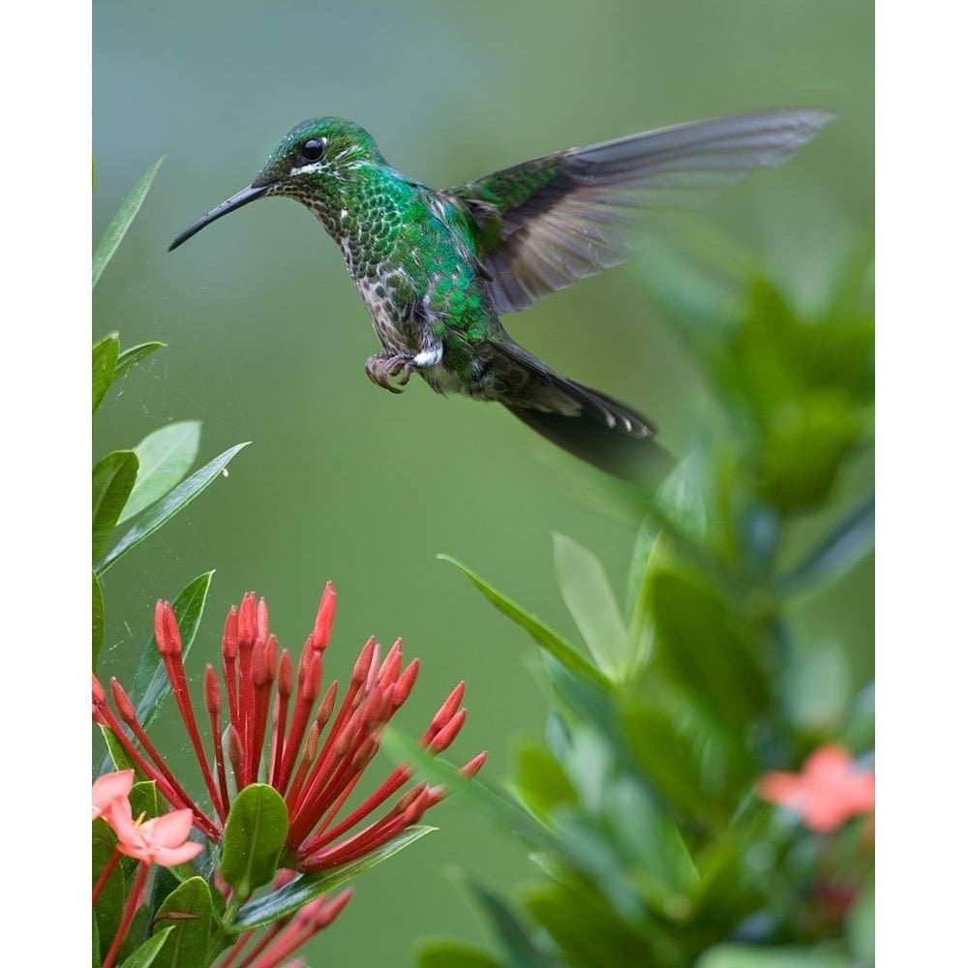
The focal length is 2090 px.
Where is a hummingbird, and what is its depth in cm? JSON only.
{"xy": [507, 253], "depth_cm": 42.6}
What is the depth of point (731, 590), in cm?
32.7
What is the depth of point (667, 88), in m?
0.42
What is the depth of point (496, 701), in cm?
40.5
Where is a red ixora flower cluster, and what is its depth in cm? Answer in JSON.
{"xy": [290, 732], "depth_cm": 36.8}
